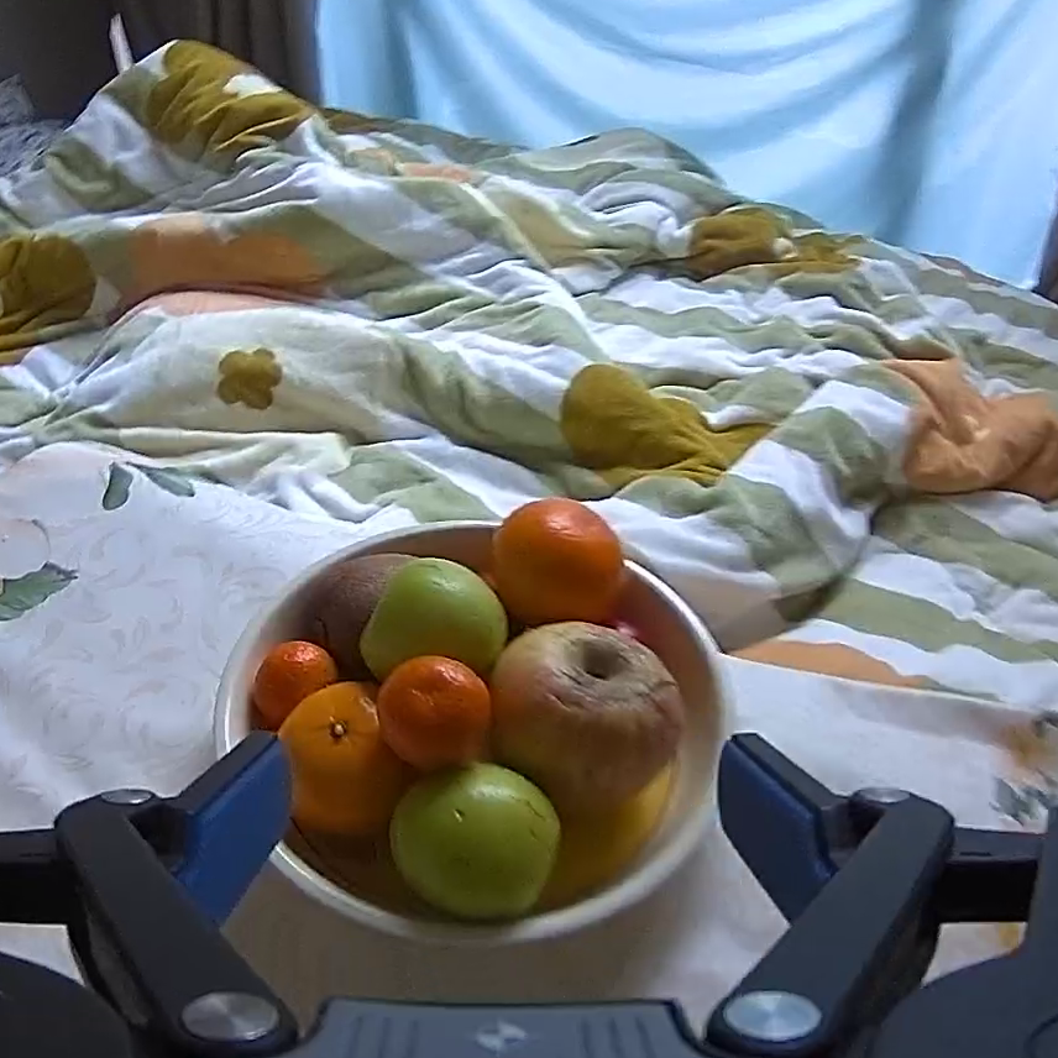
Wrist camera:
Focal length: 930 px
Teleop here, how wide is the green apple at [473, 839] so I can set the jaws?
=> 5.3cm, roughly.
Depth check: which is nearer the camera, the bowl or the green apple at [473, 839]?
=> It looks like the green apple is nearer.
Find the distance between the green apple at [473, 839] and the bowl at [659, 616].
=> Just about 14.4cm.
